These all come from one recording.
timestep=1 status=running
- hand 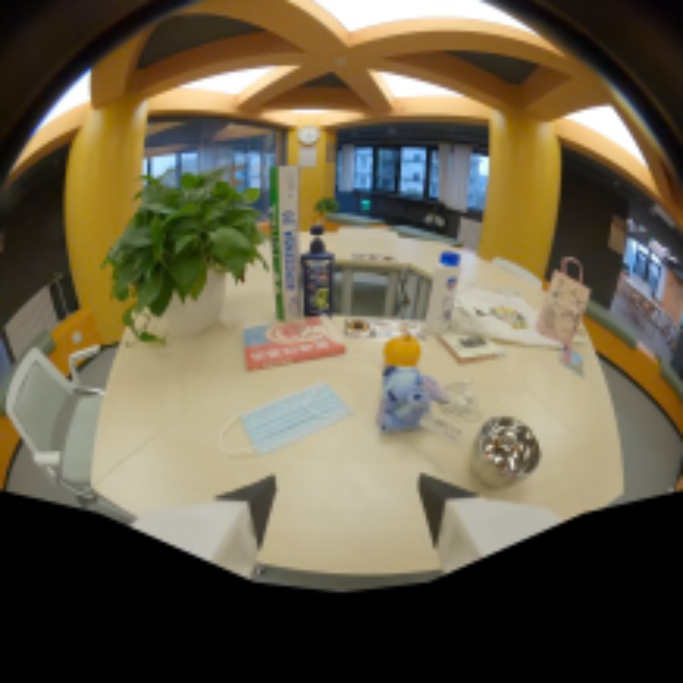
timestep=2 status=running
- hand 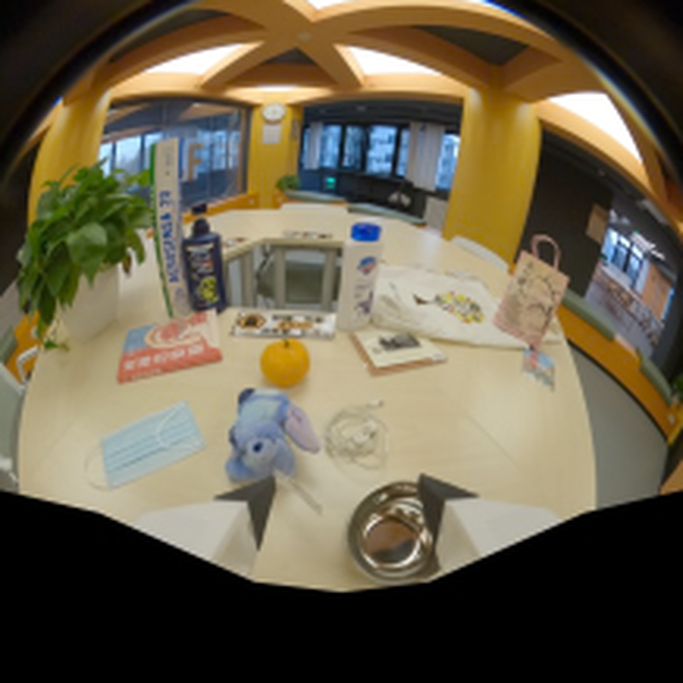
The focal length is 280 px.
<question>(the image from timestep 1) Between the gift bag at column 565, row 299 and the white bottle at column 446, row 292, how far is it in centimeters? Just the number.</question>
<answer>42.8</answer>
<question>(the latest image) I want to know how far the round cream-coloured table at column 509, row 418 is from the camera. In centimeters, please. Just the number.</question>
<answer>38.4</answer>
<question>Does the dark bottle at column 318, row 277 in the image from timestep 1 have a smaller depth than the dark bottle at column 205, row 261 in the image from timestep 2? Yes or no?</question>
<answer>No.</answer>
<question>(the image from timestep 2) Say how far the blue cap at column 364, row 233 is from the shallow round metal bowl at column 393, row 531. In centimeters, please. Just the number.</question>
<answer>42.5</answer>
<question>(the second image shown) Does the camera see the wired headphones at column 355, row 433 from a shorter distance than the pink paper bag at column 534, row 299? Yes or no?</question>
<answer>Yes.</answer>
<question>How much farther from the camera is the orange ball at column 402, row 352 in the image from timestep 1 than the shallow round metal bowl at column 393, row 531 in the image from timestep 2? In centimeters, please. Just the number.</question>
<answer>27.9</answer>
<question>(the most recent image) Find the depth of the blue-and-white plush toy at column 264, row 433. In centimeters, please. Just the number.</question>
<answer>25.7</answer>
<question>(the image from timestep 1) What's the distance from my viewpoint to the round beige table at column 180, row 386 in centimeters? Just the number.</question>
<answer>46.6</answer>
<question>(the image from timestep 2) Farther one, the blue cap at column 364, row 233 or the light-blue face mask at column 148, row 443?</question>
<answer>blue cap</answer>
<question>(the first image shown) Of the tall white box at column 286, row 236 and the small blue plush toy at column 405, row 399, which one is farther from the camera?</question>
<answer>tall white box</answer>
